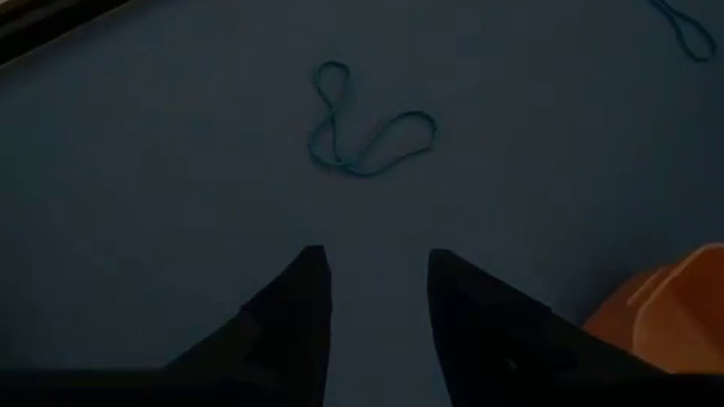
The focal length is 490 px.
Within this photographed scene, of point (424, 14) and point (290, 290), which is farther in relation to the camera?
point (424, 14)

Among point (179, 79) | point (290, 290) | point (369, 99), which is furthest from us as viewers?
point (369, 99)

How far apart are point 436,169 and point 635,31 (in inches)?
8.82

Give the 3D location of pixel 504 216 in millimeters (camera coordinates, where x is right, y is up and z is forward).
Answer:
(90, -8, 316)

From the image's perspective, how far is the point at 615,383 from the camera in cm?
4.9

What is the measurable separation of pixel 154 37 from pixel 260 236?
14.0 centimetres

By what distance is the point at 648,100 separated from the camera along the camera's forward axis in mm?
378

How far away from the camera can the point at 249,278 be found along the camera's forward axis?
26.3 centimetres

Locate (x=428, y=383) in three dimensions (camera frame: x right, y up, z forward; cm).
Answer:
(3.6, -9.8, 27.2)

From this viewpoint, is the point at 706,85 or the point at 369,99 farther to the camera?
the point at 706,85

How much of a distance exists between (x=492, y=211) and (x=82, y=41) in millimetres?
269

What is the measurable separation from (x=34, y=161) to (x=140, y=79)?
0.240 feet

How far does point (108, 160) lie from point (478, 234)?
0.721 ft

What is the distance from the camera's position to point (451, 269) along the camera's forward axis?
0.096 meters

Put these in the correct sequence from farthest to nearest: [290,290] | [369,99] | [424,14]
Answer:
[424,14] → [369,99] → [290,290]

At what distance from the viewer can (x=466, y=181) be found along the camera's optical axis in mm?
317

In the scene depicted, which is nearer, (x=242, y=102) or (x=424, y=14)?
(x=242, y=102)

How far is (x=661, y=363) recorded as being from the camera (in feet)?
1.009

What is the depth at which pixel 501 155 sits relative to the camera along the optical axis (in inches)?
12.98

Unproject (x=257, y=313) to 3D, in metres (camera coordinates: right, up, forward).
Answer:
(-0.016, -0.017, 0.074)

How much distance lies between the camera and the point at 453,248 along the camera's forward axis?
300 millimetres

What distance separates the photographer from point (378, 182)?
0.301 m

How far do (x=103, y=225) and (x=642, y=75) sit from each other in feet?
1.286
